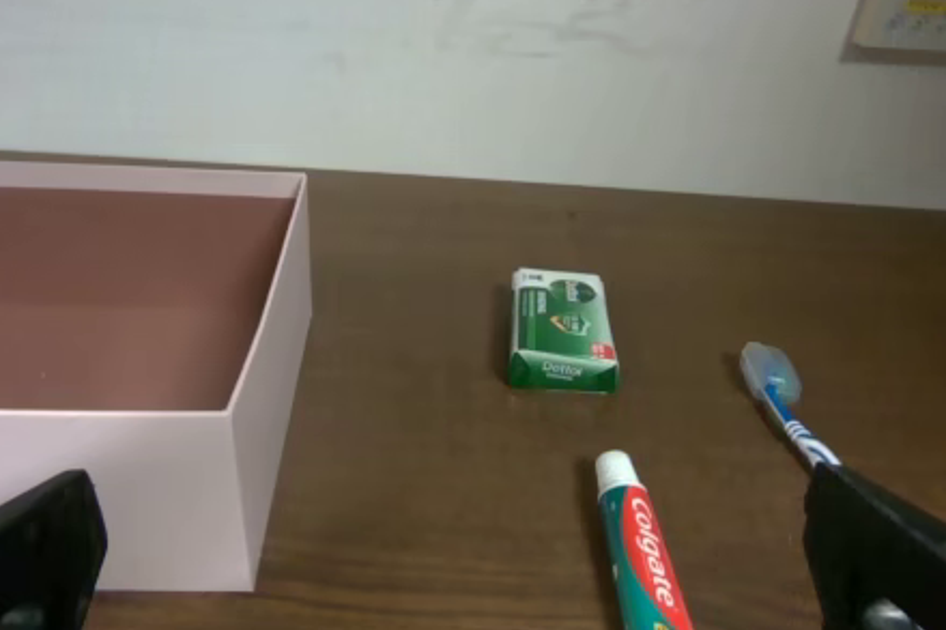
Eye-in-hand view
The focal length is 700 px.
Q1. If you want to line up with the toothpaste at column 641, row 598, is it a left or a right move?
[A] right [B] left
A1. [A] right

Q2. Measure how far the toothpaste at column 641, row 598 sits above or below the gripper's centerline in the wrist view.
[A] down 148 mm [B] up 148 mm
A2. [A] down 148 mm

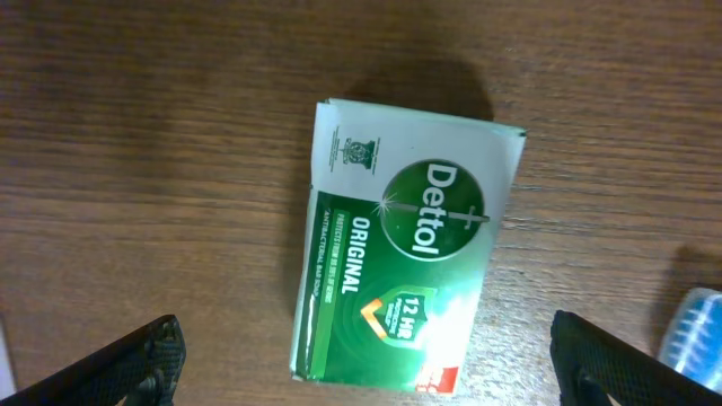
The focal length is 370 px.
Q3. If you want to line up with the green soap packet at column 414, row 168, is it a left or a right move?
[A] left [B] right
A3. [B] right

Q4. Measure how far the green soap packet sits above or below the gripper's centerline in the wrist view.
[A] up 39 mm [B] down 39 mm
A4. [A] up 39 mm

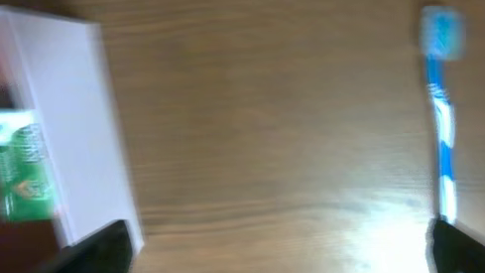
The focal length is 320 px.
Q5. If you want to line up with the green soap packet, is it a left or a right move?
[A] right [B] left
A5. [B] left

